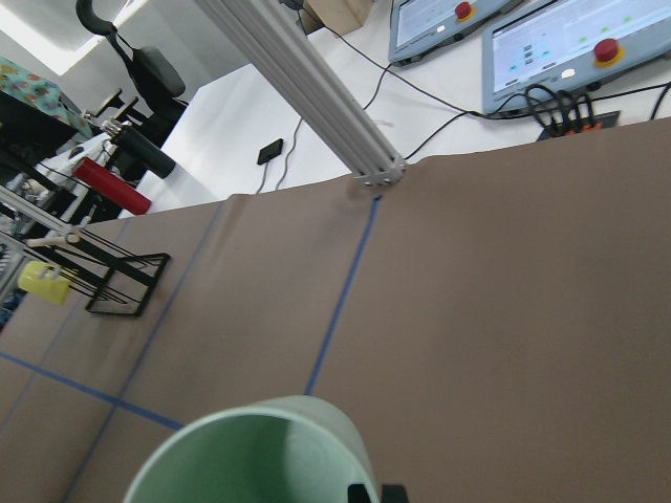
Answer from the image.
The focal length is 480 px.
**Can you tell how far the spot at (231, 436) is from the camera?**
8.4in

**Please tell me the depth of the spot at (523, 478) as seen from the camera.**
14.6in

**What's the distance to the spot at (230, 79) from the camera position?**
64.8in

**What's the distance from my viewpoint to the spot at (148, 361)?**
31.2in

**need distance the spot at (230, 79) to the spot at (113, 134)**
17.8in

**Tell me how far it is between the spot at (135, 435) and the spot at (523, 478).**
22.0in

